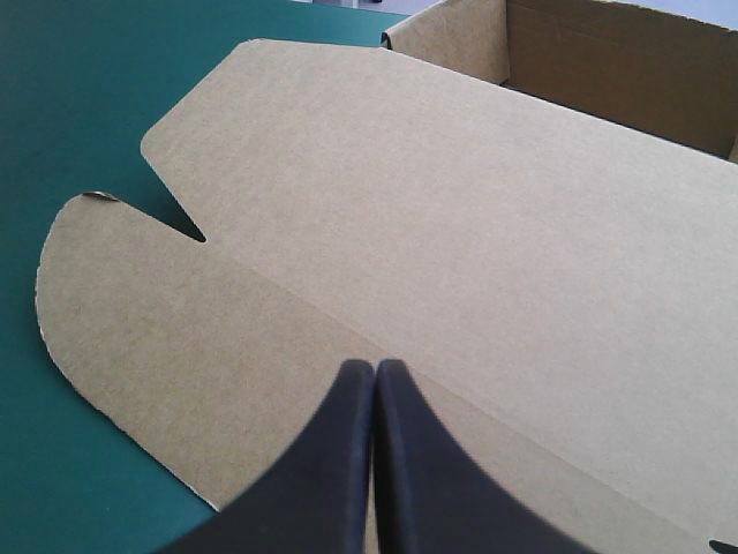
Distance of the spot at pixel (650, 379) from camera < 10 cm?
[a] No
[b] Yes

a

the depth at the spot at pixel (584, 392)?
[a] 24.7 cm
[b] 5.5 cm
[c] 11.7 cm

a

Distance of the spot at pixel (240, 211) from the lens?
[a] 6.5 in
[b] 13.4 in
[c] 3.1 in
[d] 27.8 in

b

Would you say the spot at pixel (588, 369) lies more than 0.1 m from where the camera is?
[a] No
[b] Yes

b

